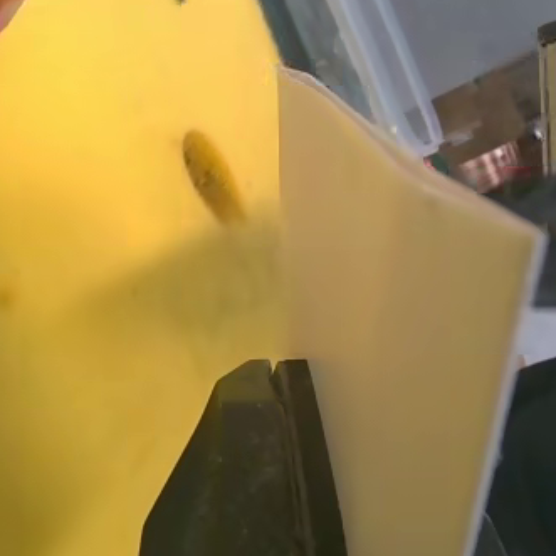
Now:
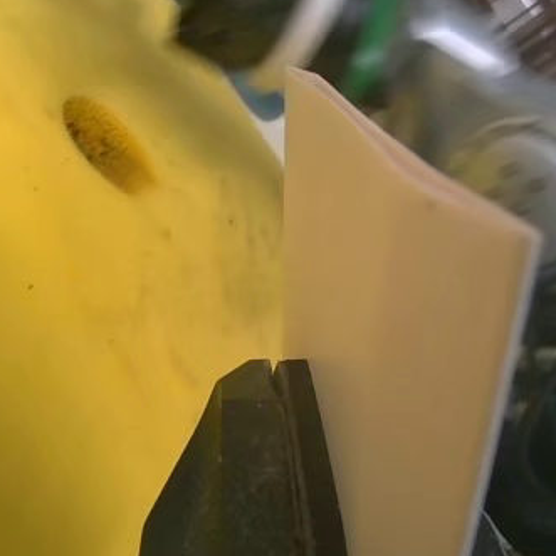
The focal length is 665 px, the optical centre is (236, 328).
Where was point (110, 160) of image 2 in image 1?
[209, 191]
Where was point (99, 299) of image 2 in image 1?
[185, 307]
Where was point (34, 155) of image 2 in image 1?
[155, 174]
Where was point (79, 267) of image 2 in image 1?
[175, 276]
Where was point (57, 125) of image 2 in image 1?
[177, 152]
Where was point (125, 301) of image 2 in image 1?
[204, 313]
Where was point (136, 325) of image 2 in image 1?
[210, 335]
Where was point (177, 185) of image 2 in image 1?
[258, 223]
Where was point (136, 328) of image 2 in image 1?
[209, 338]
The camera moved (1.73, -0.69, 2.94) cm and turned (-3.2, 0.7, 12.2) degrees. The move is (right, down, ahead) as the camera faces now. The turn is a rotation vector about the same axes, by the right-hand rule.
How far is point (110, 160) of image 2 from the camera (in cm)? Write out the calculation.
Match in image 1: (209, 191)
Lens distortion: small
Without the rotation = (209, 191) rotated by (3.2, -0.7, -12.2) degrees = (168, 162)
Disparity in x = 168 - 110 = 58 px
Pixels from centre = 168 - 236 = -68 px
Depth = (focal length · move right - pixels from centre · move ahead) / disparity = (665 · 1.73 - (-68) · 2.94) / 58 = (1150.45 - (-199.92)) / 58 = 1350.37 / 58 = 23.3 cm
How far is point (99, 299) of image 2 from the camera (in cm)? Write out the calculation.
Match in image 1: (185, 307)
Lens distortion: small
Without the rotation = (185, 307) rotated by (3.2, -0.7, -12.2) degrees = (169, 282)
Disparity in x = 169 - 99 = 70 px
Pixels from centre = 169 - 236 = -67 px
Depth = (focal length · move right - pixels from centre · move ahead) / disparity = (665 · 1.73 - (-67) · 2.94) / 70 = (1150.45 - (-196.98)) / 70 = 1347.43 / 70 = 19.2 cm
